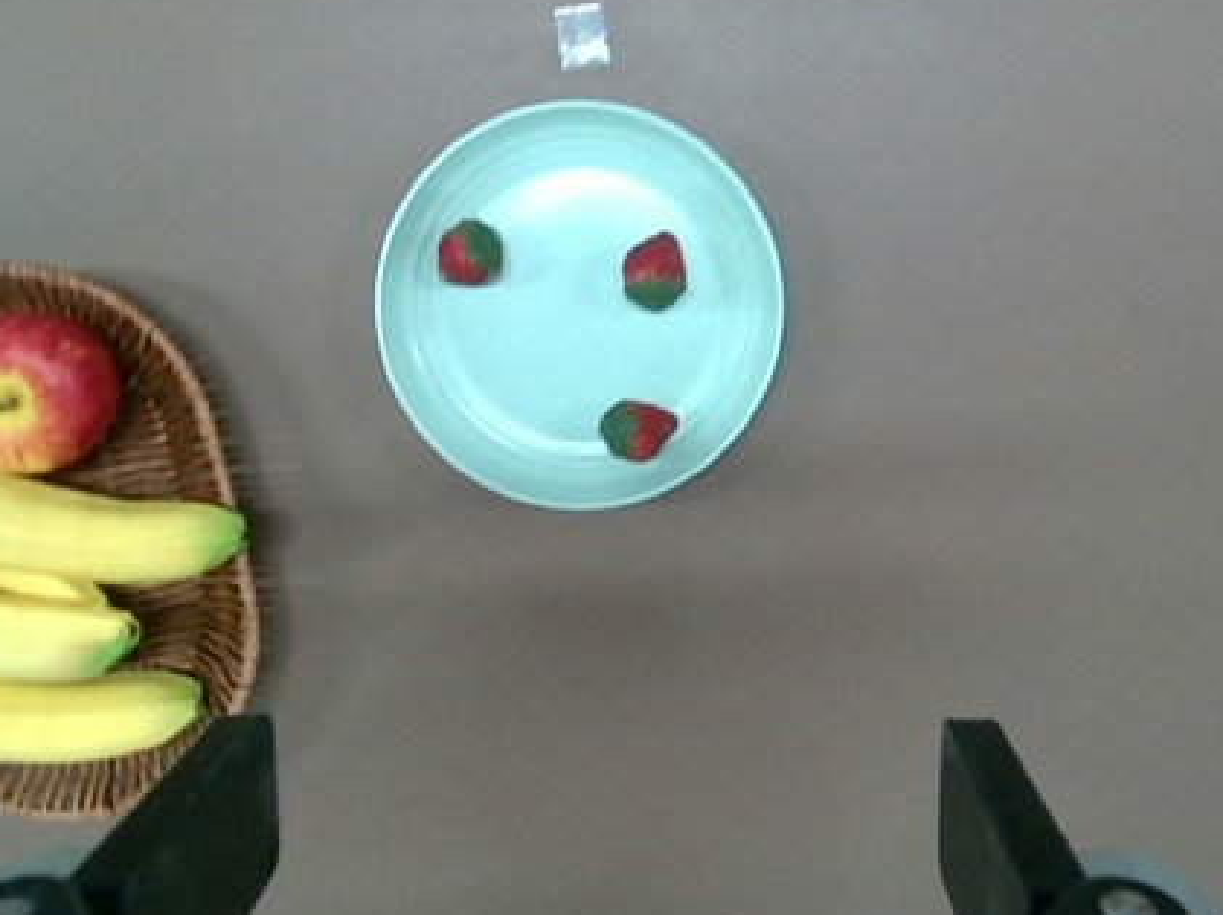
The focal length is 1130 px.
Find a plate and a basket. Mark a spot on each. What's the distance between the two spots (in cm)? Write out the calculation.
Plate: at (544, 367), depth ≈ 56.4 cm
Basket: at (187, 625), depth ≈ 57.1 cm
Difference across the image ≈ 22.6 cm
Depth difference = 57.1 - 56.4 = 0.7 cm
Total distance = √(difference across the image² + depth difference²) = √(22.6² + 0.7²) = 22.6 cm
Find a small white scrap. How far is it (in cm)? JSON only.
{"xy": [585, 36], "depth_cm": 55.6}
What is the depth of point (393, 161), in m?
0.562
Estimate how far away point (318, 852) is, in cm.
59.7
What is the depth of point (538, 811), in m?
0.595
